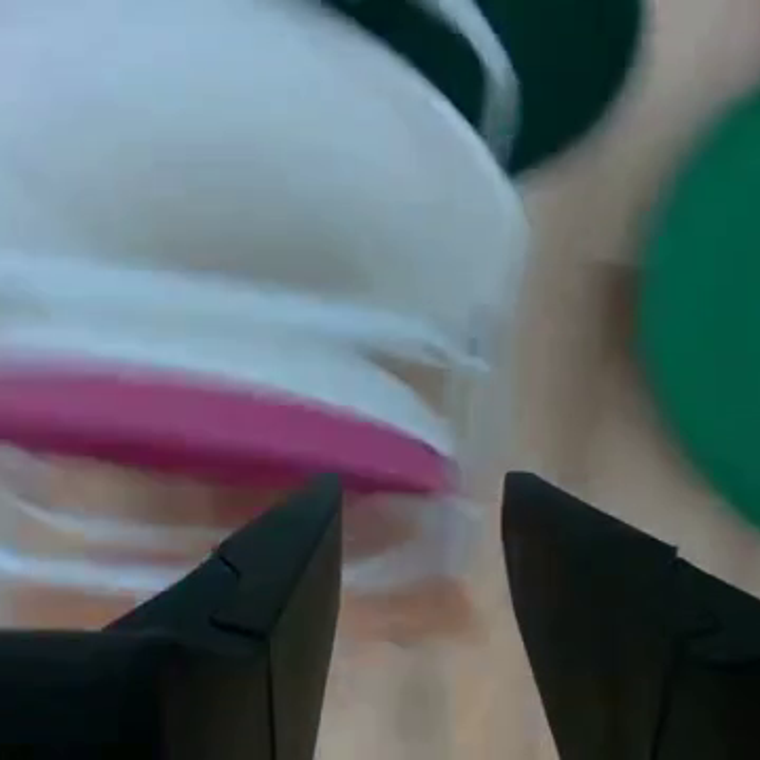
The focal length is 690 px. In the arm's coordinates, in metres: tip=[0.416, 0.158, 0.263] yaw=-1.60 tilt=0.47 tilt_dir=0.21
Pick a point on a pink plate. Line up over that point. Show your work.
Pink plate: pixel (165, 423)
Where the gripper would land: (435, 486)
Gap right in the image ≈ -0.065 m
Gap up in the image ≈ 0.016 m
Image right, in the arm's axes = (cos(yaw), sin(yaw)) = (cos(-1.60), sin(-1.60)) = (-0.029, -1.000)
Image up, in the arm's axes = (-sin(yaw), cos(yaw)) = (1.000, -0.029)
Move = gap right × image right + gap up × image up = -0.065 × (-0.029, -1.000) + 0.016 × (1.000, -0.029) = (0.018, 0.065) m
Goal = tip + move = (0.416, 0.158) + (0.018, 0.065) = (0.434, 0.223) m
Length of the move = √(0.018² + 0.065²) = 0.067 m
Already lined up (within 0.02 m)? 0.067 ≥ 0.02, so no
